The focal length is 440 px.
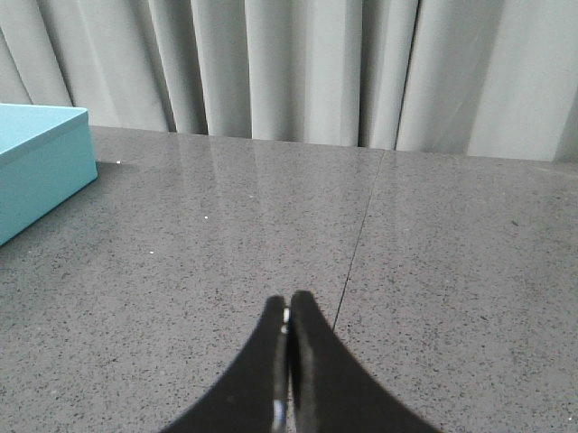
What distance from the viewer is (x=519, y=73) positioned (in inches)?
24.75

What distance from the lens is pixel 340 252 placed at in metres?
0.478

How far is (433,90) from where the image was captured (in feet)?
2.148

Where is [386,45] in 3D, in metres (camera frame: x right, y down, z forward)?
(0.143, -0.231, 0.642)

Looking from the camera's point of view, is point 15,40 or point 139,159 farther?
point 15,40

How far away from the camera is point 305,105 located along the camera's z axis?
0.735m

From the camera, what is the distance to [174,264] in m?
0.470

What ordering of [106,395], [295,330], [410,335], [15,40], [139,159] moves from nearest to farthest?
[295,330] → [106,395] → [410,335] → [139,159] → [15,40]

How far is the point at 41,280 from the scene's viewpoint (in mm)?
455

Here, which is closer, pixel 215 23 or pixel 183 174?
pixel 183 174

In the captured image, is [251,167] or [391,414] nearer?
[391,414]

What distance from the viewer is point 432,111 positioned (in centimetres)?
67.2

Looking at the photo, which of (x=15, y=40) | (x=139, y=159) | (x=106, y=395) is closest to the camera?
(x=106, y=395)

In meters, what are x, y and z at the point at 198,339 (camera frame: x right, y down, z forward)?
(-0.075, 0.113, 0.378)

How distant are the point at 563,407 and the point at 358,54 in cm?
51.6

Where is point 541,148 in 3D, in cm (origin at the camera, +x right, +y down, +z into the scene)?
(37.3, -8.4, 65.6)

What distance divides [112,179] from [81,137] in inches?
2.94

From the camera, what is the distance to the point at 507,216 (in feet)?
1.726

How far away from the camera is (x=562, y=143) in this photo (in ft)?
2.110

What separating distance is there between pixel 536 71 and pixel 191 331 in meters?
0.566

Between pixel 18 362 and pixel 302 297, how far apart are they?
13.88 inches

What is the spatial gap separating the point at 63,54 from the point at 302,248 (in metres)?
0.631

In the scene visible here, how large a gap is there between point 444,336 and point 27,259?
43.1cm
